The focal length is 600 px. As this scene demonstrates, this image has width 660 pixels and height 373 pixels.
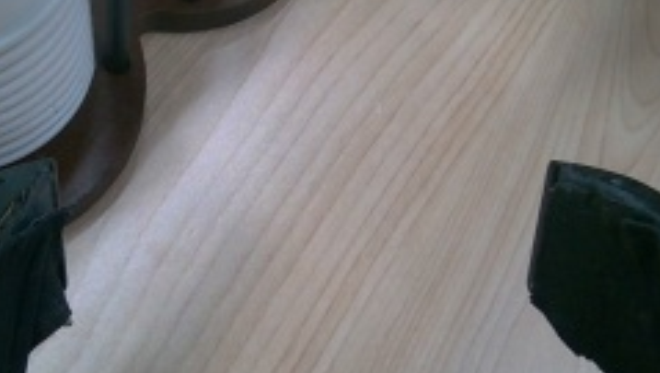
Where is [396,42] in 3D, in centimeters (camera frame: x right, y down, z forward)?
(2.3, -5.3, 22.6)

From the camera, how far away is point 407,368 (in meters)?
0.174

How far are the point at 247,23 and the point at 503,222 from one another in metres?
0.110

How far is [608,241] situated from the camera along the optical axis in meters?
0.089

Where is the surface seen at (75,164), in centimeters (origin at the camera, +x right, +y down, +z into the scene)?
(-7.0, -0.6, 15.8)

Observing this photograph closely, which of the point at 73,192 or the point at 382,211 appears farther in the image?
the point at 382,211

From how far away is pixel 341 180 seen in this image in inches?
7.64

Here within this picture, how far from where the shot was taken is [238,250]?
174mm

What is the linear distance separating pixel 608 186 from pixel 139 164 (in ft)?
0.421

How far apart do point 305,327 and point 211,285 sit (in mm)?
29

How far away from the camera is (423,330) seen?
0.595 feet

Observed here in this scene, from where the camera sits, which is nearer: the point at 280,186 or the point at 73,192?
the point at 73,192

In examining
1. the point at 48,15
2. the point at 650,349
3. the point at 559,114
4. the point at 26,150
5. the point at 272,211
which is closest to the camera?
the point at 650,349

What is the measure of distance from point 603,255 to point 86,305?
0.123 meters

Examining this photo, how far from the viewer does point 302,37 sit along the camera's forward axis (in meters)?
0.214

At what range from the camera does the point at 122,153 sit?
0.542ft

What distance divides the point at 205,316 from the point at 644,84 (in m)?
0.196

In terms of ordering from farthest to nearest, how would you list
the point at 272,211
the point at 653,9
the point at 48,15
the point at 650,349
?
the point at 653,9, the point at 272,211, the point at 48,15, the point at 650,349

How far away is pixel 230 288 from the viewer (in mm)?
168

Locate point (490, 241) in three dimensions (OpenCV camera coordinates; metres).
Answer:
(0.050, 0.018, 0.201)

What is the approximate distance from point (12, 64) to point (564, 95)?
0.639 feet

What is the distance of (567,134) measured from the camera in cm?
23.1

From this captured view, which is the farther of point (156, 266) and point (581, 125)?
point (581, 125)
